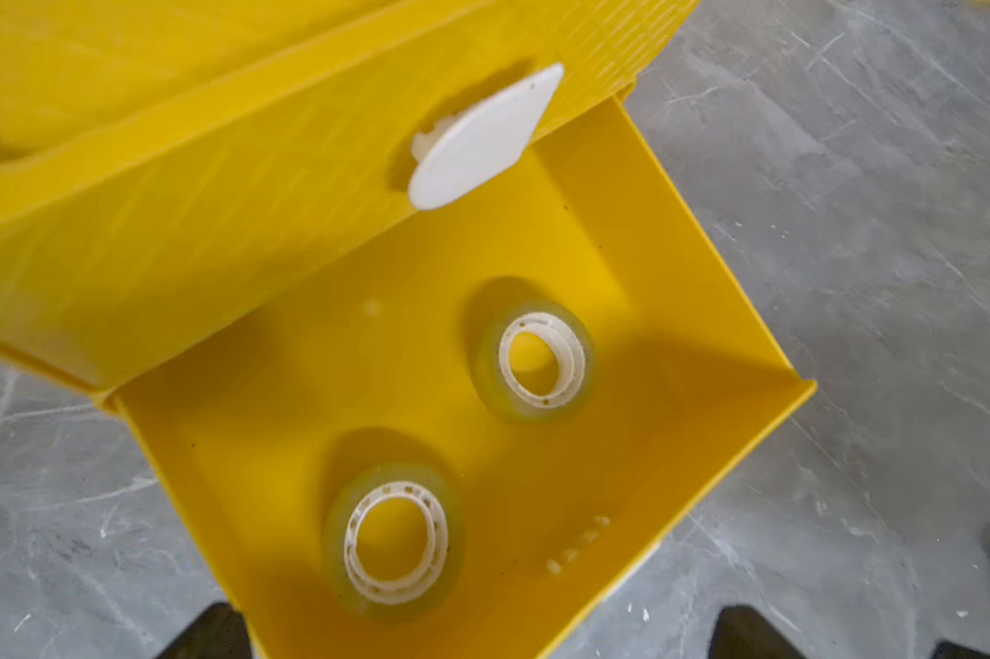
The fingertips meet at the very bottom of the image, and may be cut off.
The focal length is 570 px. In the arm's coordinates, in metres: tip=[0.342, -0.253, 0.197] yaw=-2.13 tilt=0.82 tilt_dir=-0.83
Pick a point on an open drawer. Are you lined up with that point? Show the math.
Open drawer: pixel (397, 543)
Where the gripper would land, going straight down: (385, 575)
Offset right in the image ≈ 0.005 m
Offset up in the image ≈ 0.009 m
Image right, in the arm's axes = (cos(yaw), sin(yaw)) = (cos(-2.13), sin(-2.13)) = (-0.531, -0.848)
Image up, in the arm's axes = (-sin(yaw), cos(yaw)) = (0.848, -0.531)
Move = offset right · image right + offset up · image up = 0.005 · (-0.531, -0.848) + 0.009 · (0.848, -0.531) = (0.005, -0.009) m
New position = tip + move = (0.342, -0.253) + (0.005, -0.009) = (0.347, -0.262) m
Length of the move = √(0.005² + (-0.009)²) = 0.010 m
Lined up (within 0.02 m)? 0.010 < 0.02, so yes
